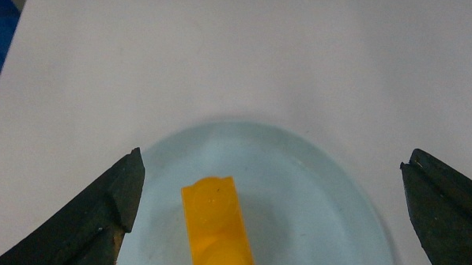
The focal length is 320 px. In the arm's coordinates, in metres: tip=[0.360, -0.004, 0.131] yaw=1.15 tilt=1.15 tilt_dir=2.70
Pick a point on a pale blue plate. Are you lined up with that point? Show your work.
Pale blue plate: pixel (317, 174)
Going straight down, the gripper lands at: (251, 244)
Error right in the picture: about 0.046 m
Error up in the picture: about 0.044 m
Picture right, in the arm's axes = (cos(yaw), sin(yaw)) = (cos(1.15), sin(1.15)) = (0.408, 0.913)
Picture up, in the arm's axes = (-sin(yaw), cos(yaw)) = (-0.913, 0.408)
Move = error right * picture right + error up * picture up = 0.046 * (0.408, 0.913) + 0.044 * (-0.913, 0.408) = (-0.021, 0.060) m
Target = tip + move = (0.360, -0.004) + (-0.021, 0.060) = (0.339, 0.056) m
Length of the move = sqrt((-0.021)^2 + 0.060^2) = 0.064 m
Lined up (within 0.02 m)? 0.064 >= 0.02, so no
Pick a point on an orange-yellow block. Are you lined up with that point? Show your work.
Orange-yellow block: pixel (218, 225)
Going straight down, the gripper lands at: (251, 244)
Error right in the picture: about -0.020 m
Error up in the picture: about 0.000 m
Picture right, in the arm's axes = (cos(yaw), sin(yaw)) = (cos(1.15), sin(1.15)) = (0.408, 0.913)
Picture up, in the arm's axes = (-sin(yaw), cos(yaw)) = (-0.913, 0.408)
Move = error right * picture right + error up * picture up = -0.020 * (0.408, 0.913) + 0.000 * (-0.913, 0.408) = (-0.008, -0.018) m
Target = tip + move = (0.360, -0.004) + (-0.008, -0.018) = (0.352, -0.022) m
Length of the move = sqrt((-0.008)^2 + (-0.018)^2) = 0.01970 m
Lined up (within 0.02 m)? 0.01970 < 0.02, so yes
